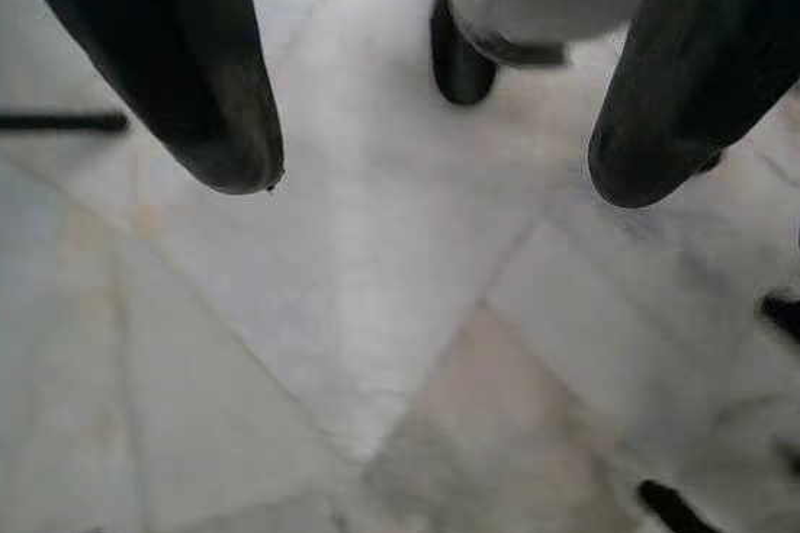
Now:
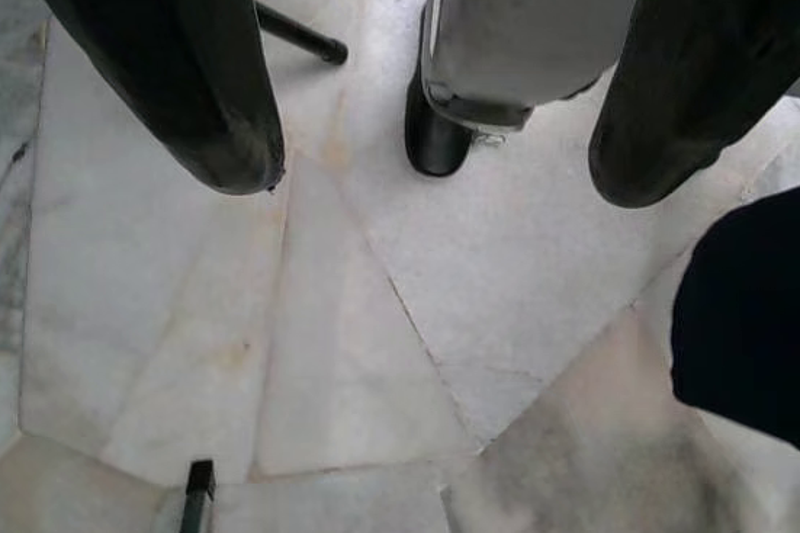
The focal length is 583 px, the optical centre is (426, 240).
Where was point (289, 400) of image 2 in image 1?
[163, 462]
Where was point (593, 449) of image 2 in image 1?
[472, 447]
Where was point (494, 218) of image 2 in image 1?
[323, 245]
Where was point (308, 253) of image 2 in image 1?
[146, 321]
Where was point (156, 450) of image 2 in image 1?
out of view
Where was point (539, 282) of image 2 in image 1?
[383, 298]
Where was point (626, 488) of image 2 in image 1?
[514, 477]
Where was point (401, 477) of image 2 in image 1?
[287, 511]
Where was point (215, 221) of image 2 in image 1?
[48, 310]
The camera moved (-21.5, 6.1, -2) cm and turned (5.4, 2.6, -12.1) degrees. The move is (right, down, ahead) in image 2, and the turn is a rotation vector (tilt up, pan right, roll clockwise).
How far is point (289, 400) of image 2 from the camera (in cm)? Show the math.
In image 1: (163, 462)
Lens distortion: small
With the camera's turn undone = (163, 462) rotated by (-5.4, -2.6, 12.1) degrees = (70, 465)
Disparity in x = 70 - 289 = -219 px
Pixels from centre = 70 - 426 = -356 px
Depth = (focal length * move right - pixels from centre * move ahead) / disparity = (583 * (-21.5) - (-356) * (-2)) / (-219) = (-12534.5 - 712) / (-219) = -13246.5 / (-219) = 60.5 cm
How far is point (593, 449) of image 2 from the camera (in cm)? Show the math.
In image 1: (472, 447)
Lens distortion: small
With the camera's turn undone = (472, 447) rotated by (-5.4, -2.6, 12.1) degrees = (395, 513)
Disparity in x = 395 - 593 = -198 px
Pixels from centre = 395 - 426 = -31 px
Depth = (focal length * move right - pixels from centre * move ahead) / disparity = (583 * (-21.5) - (-31) * (-2)) / (-198) = (-12534.5 - 62) / (-198) = -12596.5 / (-198) = 63.6 cm
